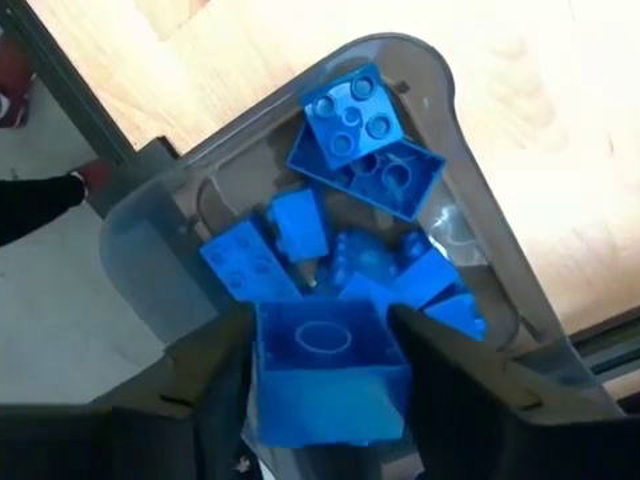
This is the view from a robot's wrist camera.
Check the distance from my fingertips to the blue block at pixel (323, 367). Use a full sentence.
Answer: The gap from the gripper tips to the blue block at pixel (323, 367) is around 1.0 in.
